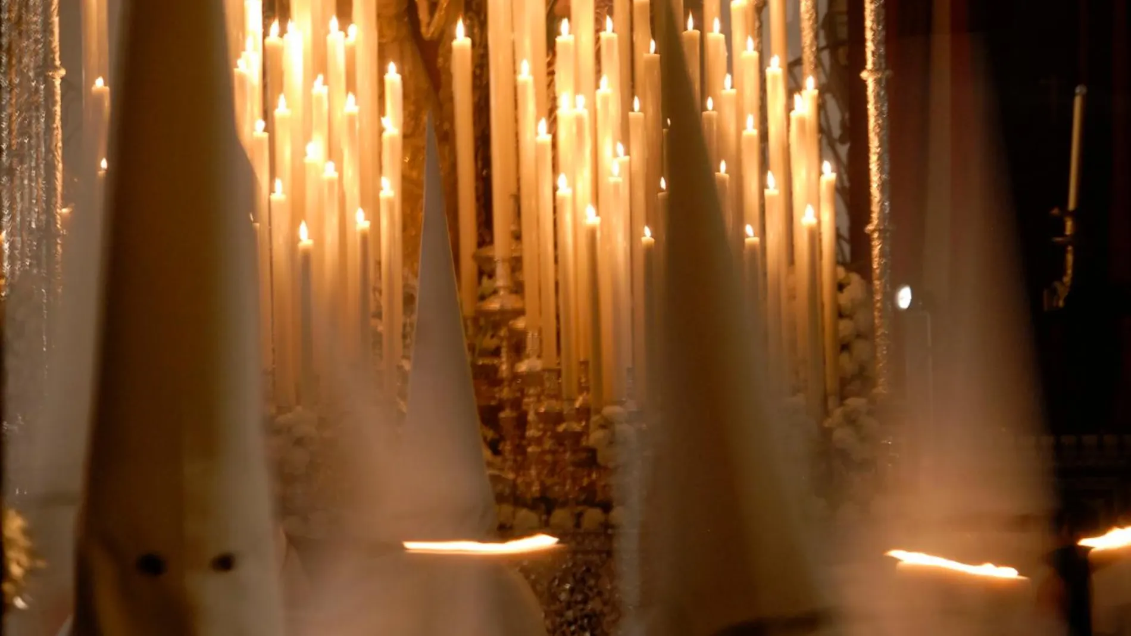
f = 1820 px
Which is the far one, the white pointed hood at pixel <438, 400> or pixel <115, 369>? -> Farther: the white pointed hood at pixel <438, 400>
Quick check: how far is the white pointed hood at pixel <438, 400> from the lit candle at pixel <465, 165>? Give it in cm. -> Roughly 77.7cm in a straight line.
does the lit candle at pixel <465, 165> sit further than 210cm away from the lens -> Yep.
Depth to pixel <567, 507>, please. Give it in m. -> 3.906m.
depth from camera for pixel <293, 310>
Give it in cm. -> I'd estimate 367.5cm.
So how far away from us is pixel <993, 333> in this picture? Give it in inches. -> Estimated at 130.3in.
